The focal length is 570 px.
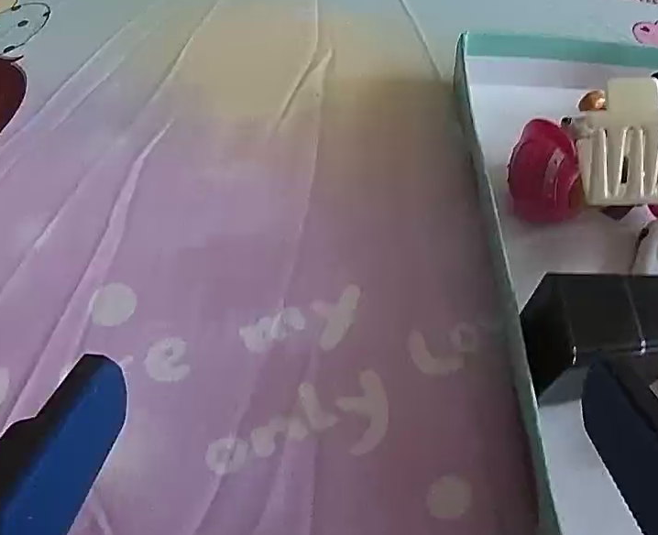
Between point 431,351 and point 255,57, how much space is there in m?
0.17

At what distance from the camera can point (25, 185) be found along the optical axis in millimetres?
224

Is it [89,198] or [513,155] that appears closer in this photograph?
[513,155]

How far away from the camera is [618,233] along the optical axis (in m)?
0.21

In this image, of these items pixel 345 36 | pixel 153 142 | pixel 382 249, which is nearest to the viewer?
pixel 382 249

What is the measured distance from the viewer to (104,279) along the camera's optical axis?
20.3 centimetres

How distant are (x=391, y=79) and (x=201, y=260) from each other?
0.426 ft

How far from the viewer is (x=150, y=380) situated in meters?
0.18

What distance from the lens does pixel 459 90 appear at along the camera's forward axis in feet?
0.79

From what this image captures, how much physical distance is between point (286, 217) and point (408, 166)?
0.06 meters

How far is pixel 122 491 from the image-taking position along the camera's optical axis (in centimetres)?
16.1

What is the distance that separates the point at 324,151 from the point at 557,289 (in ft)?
0.40

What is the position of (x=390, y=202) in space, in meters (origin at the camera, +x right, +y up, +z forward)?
(0.025, 0.026, 0.223)

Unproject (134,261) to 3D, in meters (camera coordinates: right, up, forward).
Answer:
(-0.075, 0.001, 0.207)

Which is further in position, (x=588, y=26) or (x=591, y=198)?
(x=588, y=26)

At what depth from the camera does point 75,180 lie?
0.23 meters

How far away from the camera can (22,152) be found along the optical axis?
0.23 metres

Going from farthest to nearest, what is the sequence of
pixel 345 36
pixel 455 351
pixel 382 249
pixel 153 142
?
1. pixel 345 36
2. pixel 153 142
3. pixel 382 249
4. pixel 455 351

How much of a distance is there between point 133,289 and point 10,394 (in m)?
0.06

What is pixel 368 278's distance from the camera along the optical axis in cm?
20.5

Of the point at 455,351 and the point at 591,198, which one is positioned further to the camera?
the point at 455,351

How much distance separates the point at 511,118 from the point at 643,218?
0.08 m

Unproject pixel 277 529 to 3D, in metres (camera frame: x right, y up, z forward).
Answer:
(-0.016, -0.080, 0.158)
